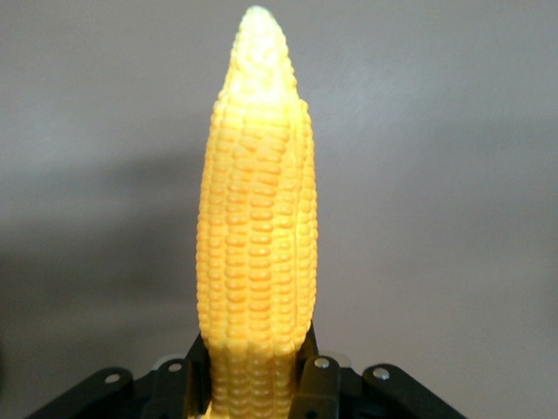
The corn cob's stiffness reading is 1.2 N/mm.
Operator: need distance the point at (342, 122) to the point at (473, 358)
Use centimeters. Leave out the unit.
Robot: 33.7
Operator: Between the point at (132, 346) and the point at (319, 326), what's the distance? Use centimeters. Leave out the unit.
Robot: 21.6
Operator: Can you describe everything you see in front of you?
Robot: A yellow corn cob stands upright between two dark gripper fingers at the bottom of the view, with its tip brightly lit. Behind it is a plain, blurry grey surface with soft shadows, and nothing else stands out.
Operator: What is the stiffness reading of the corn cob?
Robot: 1.2 N/mm.
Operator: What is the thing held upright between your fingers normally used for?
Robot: Eating as food.
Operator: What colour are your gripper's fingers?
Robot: Black.
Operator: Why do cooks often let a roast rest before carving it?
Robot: Resting helps the meat hold on to its juices, so less runs out when it is cut.
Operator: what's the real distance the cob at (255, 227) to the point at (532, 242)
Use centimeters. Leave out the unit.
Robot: 40.8
